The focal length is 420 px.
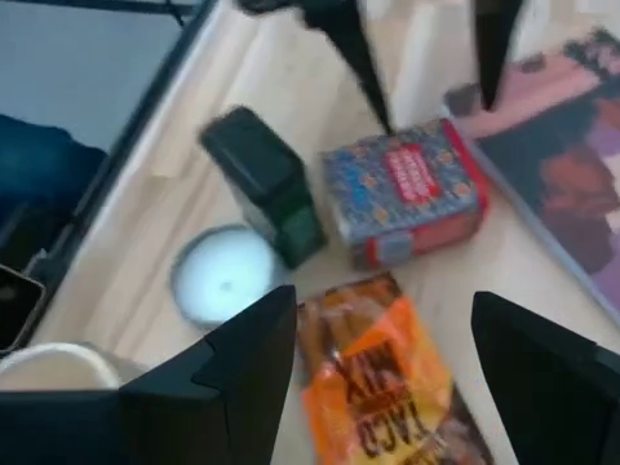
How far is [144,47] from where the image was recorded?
158.9 centimetres

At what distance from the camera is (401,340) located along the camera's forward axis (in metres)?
0.210

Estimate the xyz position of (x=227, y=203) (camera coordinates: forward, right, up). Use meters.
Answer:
(0.291, -0.055, 0.020)

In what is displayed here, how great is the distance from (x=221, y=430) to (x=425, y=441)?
0.174 metres

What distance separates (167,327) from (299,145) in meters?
0.150

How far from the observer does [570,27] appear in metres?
0.314

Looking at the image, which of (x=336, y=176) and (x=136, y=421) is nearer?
(x=136, y=421)

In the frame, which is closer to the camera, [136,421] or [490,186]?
[136,421]

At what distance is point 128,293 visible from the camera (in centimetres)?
27.2

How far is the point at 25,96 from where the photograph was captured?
1572mm

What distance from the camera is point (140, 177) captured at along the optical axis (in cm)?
31.5

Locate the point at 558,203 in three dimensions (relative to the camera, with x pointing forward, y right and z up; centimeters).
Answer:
(23.8, 15.0, 1.8)

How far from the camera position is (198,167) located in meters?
0.311

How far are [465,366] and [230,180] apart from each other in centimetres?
15.5

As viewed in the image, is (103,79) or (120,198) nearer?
(120,198)

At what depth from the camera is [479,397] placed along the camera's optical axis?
0.678ft

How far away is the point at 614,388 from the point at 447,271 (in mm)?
188
